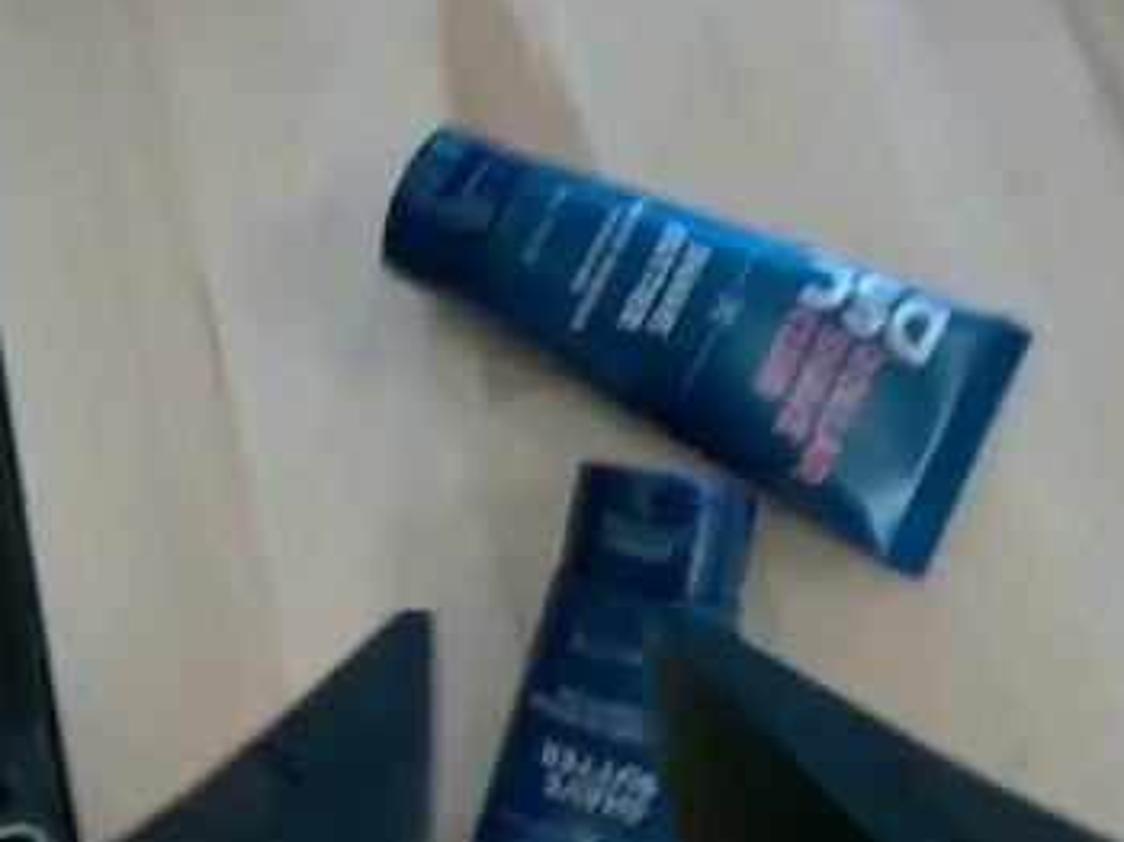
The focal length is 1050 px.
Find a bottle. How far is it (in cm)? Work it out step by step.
Location: (826, 374)
Edges: (395, 192), (975, 454)
Apparent span = √((975 − 395)² + (454 − 192)²) = 636 px
True span ≈ 10.2 cm
Depth = focal length × true span / apparent span = 1050 × 10.2 / 636 = 16.8 cm
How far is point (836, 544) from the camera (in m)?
0.17
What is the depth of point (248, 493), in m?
0.20
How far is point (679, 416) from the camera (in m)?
0.17
